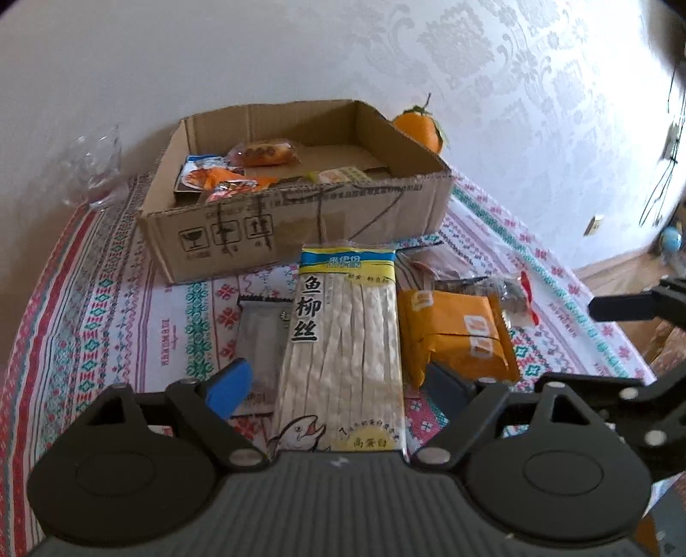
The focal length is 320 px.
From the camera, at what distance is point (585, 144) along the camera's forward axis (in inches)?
23.51

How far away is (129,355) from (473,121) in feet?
2.003

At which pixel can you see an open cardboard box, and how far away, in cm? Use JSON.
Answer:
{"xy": [296, 223], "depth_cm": 22.9}

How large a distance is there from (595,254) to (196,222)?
59.27 inches

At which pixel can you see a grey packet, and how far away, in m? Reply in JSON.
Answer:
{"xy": [262, 339], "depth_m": 0.193}

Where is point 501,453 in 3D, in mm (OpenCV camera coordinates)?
(36, 36, 54)

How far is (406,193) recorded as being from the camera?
0.238 meters

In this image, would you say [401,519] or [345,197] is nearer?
[401,519]

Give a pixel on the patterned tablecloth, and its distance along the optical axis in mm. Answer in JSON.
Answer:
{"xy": [129, 300], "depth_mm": 223}

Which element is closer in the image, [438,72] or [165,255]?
[165,255]

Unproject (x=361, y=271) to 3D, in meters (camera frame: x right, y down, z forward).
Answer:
(0.013, -0.008, 0.170)

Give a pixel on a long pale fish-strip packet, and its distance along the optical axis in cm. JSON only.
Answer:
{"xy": [343, 339], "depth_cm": 14.2}

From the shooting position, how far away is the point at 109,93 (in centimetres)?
28.0

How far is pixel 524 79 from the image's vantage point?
438 millimetres

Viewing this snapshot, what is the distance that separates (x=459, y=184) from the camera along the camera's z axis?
15.39 inches

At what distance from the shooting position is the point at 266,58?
333 millimetres

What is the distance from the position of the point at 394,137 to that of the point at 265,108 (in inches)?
7.16

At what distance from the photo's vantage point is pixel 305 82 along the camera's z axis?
37.3 centimetres

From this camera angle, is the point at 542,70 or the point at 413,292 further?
the point at 542,70

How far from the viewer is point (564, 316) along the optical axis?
8.90 inches

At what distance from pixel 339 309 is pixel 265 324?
6.8 cm
